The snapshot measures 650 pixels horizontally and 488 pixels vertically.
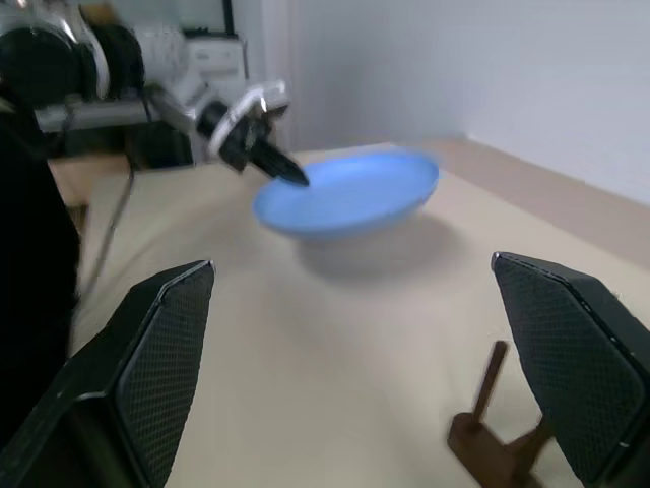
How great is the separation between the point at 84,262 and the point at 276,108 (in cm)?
27.6

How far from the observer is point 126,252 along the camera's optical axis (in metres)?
0.450

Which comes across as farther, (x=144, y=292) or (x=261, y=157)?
(x=261, y=157)

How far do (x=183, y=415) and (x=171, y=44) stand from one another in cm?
43.2

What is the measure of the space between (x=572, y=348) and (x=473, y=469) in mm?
204

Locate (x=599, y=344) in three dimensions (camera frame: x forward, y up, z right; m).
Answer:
(0.065, -0.016, 0.046)

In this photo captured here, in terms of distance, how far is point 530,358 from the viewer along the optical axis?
0.281ft

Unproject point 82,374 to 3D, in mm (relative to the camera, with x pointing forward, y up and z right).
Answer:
(58, -19, -34)

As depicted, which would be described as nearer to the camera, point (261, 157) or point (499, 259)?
point (499, 259)

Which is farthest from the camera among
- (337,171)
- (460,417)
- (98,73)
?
(337,171)

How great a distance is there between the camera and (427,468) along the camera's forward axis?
0.241m

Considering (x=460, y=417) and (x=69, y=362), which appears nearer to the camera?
(x=69, y=362)

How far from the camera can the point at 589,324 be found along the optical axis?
0.067m

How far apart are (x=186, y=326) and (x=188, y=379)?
0.035ft

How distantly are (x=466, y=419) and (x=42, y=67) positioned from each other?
16.09 inches

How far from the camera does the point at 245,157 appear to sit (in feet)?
1.498

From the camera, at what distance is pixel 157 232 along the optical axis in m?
0.489

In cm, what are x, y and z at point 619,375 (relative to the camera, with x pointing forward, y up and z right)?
(6.1, -2.0, 4.6)

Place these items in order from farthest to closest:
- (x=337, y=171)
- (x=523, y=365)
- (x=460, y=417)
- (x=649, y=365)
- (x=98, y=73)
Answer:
(x=337, y=171)
(x=98, y=73)
(x=460, y=417)
(x=523, y=365)
(x=649, y=365)

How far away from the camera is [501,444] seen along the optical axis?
23.6 centimetres

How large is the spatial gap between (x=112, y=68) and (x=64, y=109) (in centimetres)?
5.7

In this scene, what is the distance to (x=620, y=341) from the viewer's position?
2.43 inches

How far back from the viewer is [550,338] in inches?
3.06
